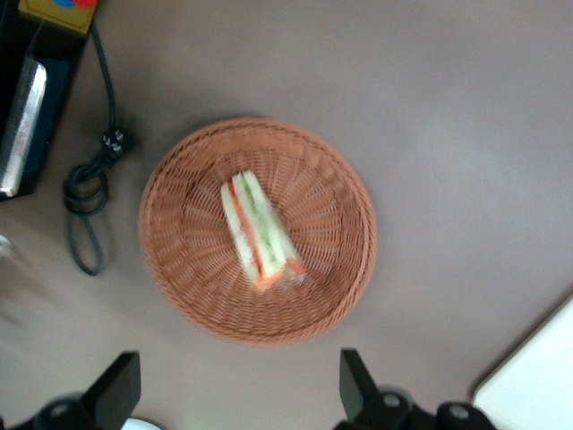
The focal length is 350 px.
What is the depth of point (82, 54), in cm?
42.0
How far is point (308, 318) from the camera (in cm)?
44.9
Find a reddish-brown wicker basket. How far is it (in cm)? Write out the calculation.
Position in the image: (319, 197)
Edges: (140, 231), (375, 231)
Size in pixels = 375 - 140 = 235 px
Physical size: about 28.1 cm
Depth = focal length * physical size / size in pixels = 350 * 28.1 / 235 = 41.9 cm
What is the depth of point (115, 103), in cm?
43.7
